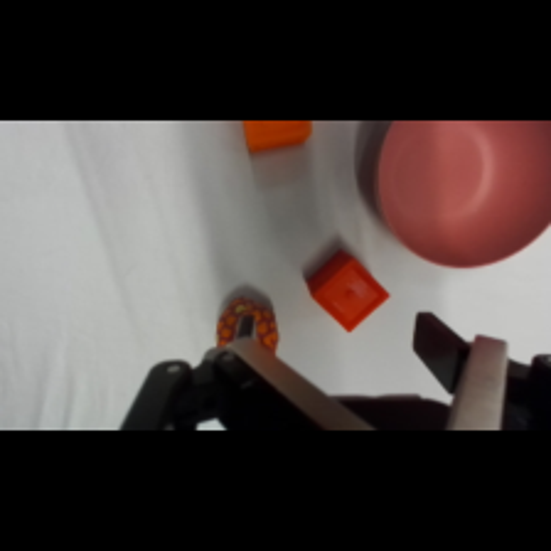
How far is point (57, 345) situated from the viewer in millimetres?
343

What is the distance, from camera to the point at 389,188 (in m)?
0.304

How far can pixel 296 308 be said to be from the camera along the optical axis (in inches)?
13.57

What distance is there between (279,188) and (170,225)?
12.1 cm

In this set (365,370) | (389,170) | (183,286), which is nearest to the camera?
(389,170)

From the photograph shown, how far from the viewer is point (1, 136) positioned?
28.8 centimetres

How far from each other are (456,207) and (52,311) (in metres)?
0.456

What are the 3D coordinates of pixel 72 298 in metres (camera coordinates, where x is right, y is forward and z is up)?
(-0.227, 0.331, -0.022)

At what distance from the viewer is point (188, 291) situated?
33.4 cm

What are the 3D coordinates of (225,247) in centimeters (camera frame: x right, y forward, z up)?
(-5.6, 32.3, 3.5)

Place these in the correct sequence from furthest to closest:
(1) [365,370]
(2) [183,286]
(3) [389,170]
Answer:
(1) [365,370]
(2) [183,286]
(3) [389,170]

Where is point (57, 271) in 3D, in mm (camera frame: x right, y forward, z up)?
(-237, 323, 8)

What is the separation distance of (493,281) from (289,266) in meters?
0.238

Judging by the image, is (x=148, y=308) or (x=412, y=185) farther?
(x=148, y=308)

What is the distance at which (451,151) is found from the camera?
30.2cm

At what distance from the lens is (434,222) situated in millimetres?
318

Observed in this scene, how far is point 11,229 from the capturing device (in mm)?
310

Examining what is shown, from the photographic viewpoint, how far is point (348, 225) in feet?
1.056

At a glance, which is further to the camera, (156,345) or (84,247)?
(156,345)

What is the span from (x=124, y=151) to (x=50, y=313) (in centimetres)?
19.9

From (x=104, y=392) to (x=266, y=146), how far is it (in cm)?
33.9

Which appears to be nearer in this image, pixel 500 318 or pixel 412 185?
pixel 412 185
